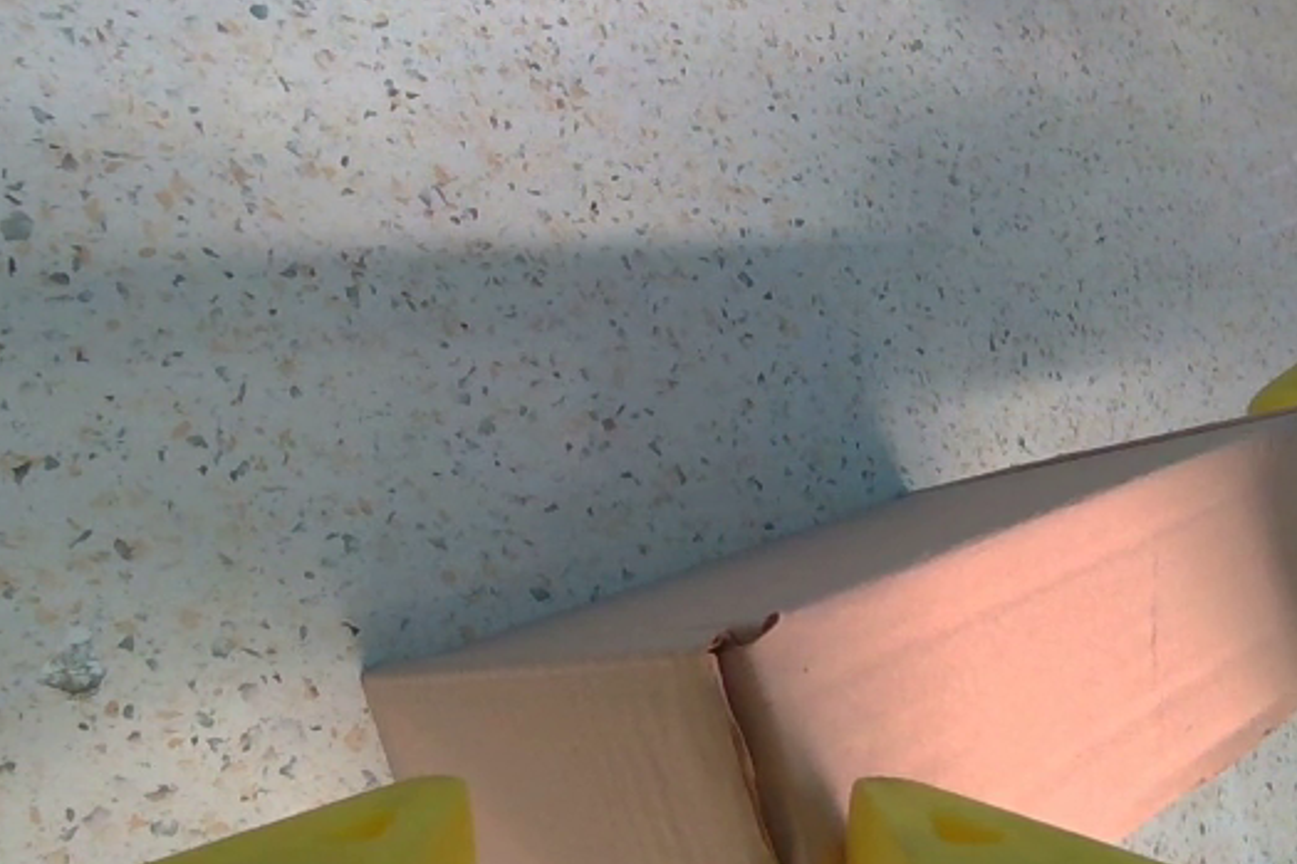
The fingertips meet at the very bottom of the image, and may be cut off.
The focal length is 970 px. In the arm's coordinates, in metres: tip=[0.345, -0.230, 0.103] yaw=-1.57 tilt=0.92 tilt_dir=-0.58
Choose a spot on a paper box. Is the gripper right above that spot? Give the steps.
Paper box: pixel (1058, 642)
Spot straight below the gripper: (349, 778)
Error right in the image ≈ 0.052 m
Error up in the image ≈ 0.020 m
Image right, in the arm's axes = (cos(yaw), sin(yaw)) = (cos(-1.57), sin(-1.57)) = (0.001, -1.000)
Image up, in the arm's axes = (-sin(yaw), cos(yaw)) = (1.000, 0.001)
Move = error right × image right + error up × image up = 0.052 × (0.001, -1.000) + 0.020 × (1.000, 0.001) = (0.020, -0.052) m
New position = tip + move = (0.345, -0.230) + (0.020, -0.052) = (0.365, -0.282) m
Length of the move = √(0.020² + (-0.052)²) = 0.056 m
Lined up (within 0.02 m)? 0.056 ≥ 0.02, so no
